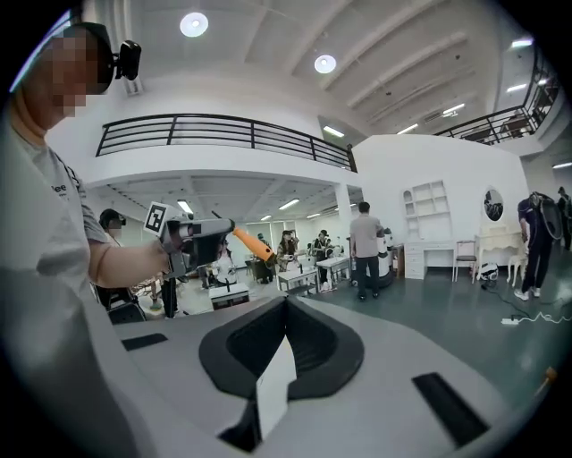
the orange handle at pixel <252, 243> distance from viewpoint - 0.25 meters.
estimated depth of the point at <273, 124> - 2.53 meters.
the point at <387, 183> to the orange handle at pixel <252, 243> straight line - 3.75 meters.
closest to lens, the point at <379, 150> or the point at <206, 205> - The point at <379, 150>.
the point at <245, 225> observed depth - 6.13 meters.
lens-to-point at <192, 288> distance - 3.76 meters.
